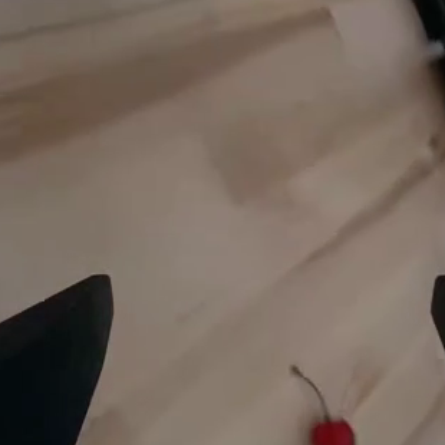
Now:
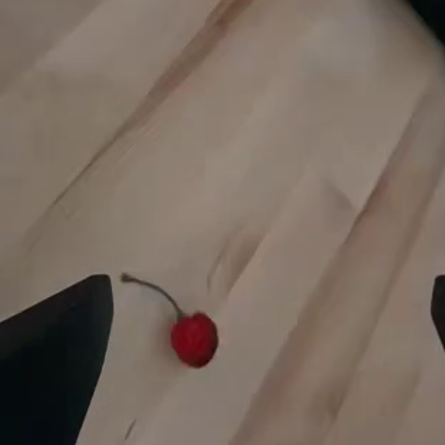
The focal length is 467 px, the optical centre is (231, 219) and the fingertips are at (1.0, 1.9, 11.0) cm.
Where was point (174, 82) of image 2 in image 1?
[359, 226]
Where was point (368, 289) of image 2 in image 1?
out of view
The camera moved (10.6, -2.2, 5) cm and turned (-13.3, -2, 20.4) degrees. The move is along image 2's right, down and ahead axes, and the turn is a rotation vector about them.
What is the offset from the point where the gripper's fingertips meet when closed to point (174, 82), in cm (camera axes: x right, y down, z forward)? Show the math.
In image 1: (359, 226)
Lens distortion: small
Corrected for the turn = (359, 226) rotated by (13.3, 2, -20.4) degrees = (356, 67)
Shift in x = 356 − 174 = 182 px
Pixels from centre = 356 − 231 = 125 px
Depth = (focal length × move right − pixels from centre × move ahead) / shift = (467 × 10.6 − 125 × 5) / 182 = (4950.2 − 625) / 182 = 4325.2 / 182 = 23.8 cm
Right of the camera = (x − centre x) × depth / focal length = (174 − 231) × 23.8 / 467 = -2.9 cm
Down from the camera = (y − centre y) × depth / focal length = (82 − 219) × 23.8 / 467 = -7.0 cm
From the fingertips = (right, down, depth) − fingertips = (-2.9, -7.0, 23.8) − (1.0, 1.9, 11.0) = (-3.9, -8.9, 12.8) cm
Between the fingers? no
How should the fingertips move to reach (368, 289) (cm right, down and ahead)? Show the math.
In image 1: out of view, so can't triangulate
Depth by eye ≈ 27.7 cm
Right of the camera = (x − centre x) × depth / focal length = (368 − 231) × 27.7 / 467 = 8.1 cm
Down from the camera = (y − centre y) × depth / focal length = (289 − 219) × 27.7 / 467 = 4.2 cm
From the fingertips = (right, down, depth) − fingertips = (8.1, 4.2, 27.7) − (1.0, 1.9, 11.0) = (7.1, 2.3, 16.7) cm
Between the fingers? no
